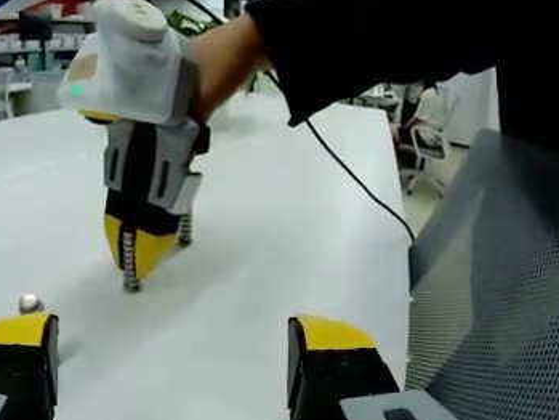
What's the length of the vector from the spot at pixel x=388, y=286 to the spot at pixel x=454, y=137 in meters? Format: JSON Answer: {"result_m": 5.336}
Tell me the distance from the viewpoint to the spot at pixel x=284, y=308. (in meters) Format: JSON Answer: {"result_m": 0.279}
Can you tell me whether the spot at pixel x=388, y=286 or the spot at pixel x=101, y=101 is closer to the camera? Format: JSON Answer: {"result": "spot at pixel x=101, y=101"}
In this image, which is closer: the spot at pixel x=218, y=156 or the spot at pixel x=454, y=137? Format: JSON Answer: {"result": "spot at pixel x=218, y=156"}
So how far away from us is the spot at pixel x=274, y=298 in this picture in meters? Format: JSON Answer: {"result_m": 0.289}
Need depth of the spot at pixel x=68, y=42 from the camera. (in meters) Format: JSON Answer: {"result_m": 4.694}
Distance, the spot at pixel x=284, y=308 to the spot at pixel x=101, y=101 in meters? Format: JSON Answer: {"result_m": 0.212}
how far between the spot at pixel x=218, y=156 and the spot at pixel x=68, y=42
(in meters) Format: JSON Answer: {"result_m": 6.134}
